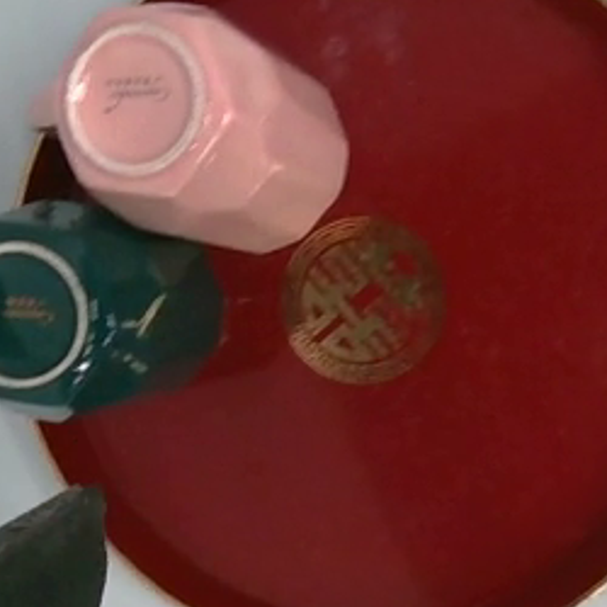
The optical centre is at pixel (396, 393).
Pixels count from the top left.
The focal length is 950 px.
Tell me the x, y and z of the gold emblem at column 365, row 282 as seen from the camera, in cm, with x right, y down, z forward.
-1.3, -4.7, 40.4
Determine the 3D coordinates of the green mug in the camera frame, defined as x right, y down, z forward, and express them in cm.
-10.4, -2.6, 30.5
